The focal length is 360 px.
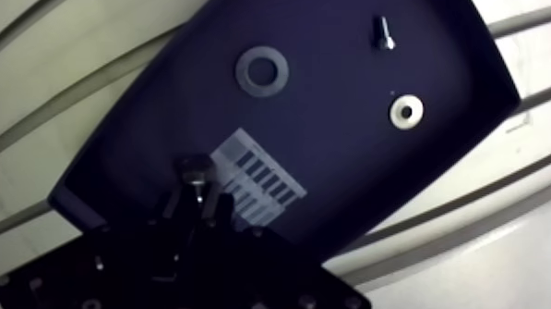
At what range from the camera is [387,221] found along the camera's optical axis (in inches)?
8.09

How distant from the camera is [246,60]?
151 mm

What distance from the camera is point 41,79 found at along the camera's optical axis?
15.4 centimetres

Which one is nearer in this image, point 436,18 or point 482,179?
point 436,18

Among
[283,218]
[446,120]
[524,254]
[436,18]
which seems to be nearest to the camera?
[436,18]

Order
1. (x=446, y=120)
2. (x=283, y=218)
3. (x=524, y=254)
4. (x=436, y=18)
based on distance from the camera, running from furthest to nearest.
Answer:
(x=524, y=254) > (x=283, y=218) > (x=446, y=120) > (x=436, y=18)

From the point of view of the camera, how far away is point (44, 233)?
0.198 metres

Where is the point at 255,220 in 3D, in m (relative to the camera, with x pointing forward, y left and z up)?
(0.190, 0.011, -0.036)

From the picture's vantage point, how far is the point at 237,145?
0.561ft

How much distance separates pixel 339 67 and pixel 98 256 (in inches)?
5.07

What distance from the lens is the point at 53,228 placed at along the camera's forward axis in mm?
197

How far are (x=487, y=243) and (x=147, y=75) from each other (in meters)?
0.233

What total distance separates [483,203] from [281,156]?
0.470ft

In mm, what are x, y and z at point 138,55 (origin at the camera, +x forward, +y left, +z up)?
(158, 66, 49)

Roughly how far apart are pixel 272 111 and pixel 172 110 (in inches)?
1.87

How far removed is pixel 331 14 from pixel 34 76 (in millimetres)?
154

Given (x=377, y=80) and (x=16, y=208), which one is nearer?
(x=377, y=80)

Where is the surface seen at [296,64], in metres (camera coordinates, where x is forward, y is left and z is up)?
(0.156, -0.010, 0.041)

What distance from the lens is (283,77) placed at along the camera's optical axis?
155mm

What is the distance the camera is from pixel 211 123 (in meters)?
0.165

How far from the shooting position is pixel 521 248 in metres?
0.213

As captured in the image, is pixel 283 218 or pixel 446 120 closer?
pixel 446 120

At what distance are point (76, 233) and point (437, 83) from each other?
0.755 ft
